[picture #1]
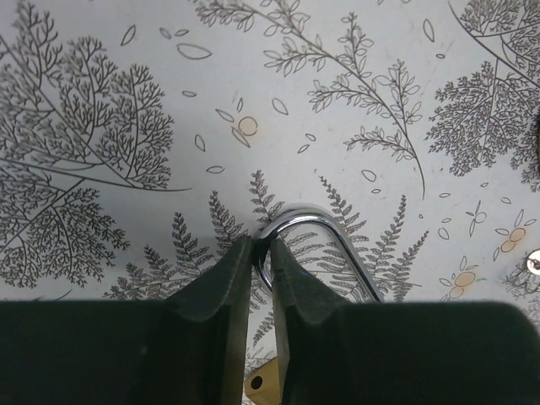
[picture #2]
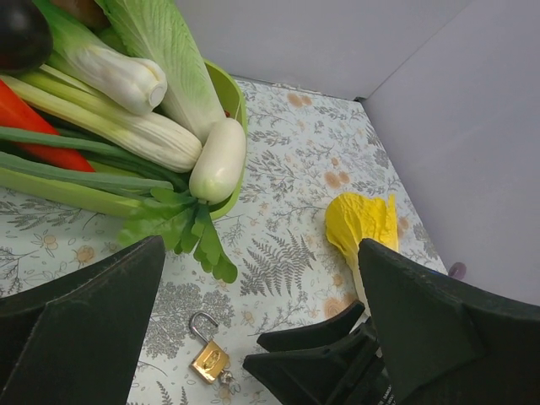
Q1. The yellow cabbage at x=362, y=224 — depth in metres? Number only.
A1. 0.519

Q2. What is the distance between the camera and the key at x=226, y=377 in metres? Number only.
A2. 0.382

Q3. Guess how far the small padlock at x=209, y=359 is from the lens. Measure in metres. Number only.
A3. 0.374

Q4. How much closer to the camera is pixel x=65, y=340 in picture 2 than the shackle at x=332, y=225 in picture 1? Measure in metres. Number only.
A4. 0.077

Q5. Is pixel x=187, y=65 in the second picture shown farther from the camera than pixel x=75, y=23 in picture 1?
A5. yes

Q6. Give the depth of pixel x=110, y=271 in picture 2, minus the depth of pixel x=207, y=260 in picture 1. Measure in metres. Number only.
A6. -0.051

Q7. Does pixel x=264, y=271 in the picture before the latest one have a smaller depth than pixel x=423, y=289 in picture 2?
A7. no

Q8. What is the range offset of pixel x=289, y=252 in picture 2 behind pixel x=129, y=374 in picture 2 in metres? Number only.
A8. 0.406

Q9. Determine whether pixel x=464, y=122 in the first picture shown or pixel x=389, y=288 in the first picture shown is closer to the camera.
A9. pixel x=464, y=122 in the first picture shown

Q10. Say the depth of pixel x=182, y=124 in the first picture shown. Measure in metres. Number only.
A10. 0.122

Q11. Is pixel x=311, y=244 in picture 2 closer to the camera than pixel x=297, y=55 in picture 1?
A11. no

